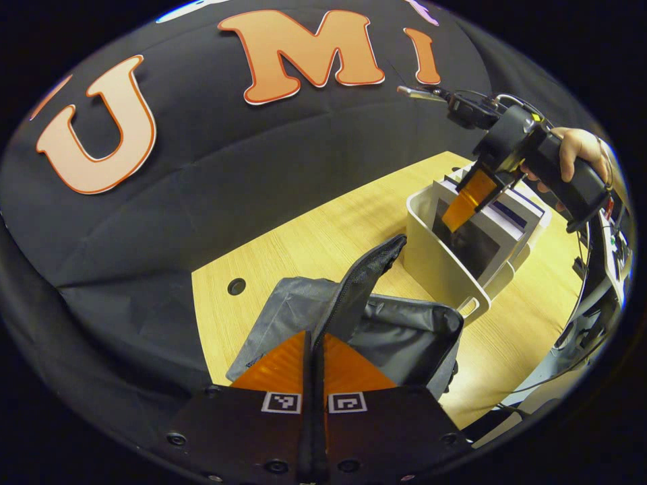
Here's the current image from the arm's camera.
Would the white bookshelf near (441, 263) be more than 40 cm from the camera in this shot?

Nope

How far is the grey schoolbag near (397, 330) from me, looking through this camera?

The camera is 35.8 cm from the grey schoolbag near (397, 330).

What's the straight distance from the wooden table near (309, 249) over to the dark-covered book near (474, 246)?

Looks like 41.7 cm.

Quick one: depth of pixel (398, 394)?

That's 6.2 cm.

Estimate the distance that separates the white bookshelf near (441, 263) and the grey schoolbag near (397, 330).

I get 16.2 cm.

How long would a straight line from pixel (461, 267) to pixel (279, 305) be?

My estimate is 36.9 cm.

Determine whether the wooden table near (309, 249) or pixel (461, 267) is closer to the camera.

That would be pixel (461, 267).

